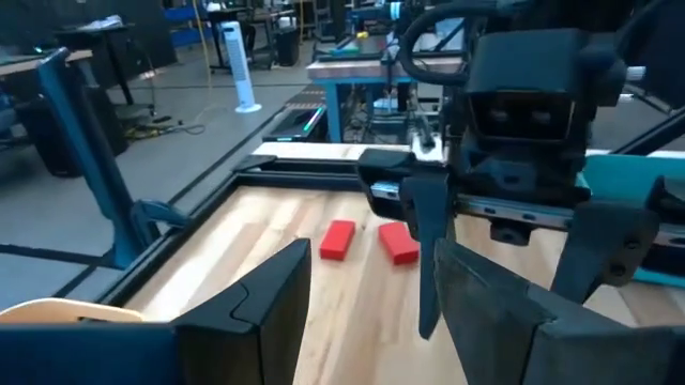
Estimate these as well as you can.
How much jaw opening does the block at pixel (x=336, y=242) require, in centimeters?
3.3 cm
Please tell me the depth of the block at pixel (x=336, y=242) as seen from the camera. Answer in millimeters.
412 mm
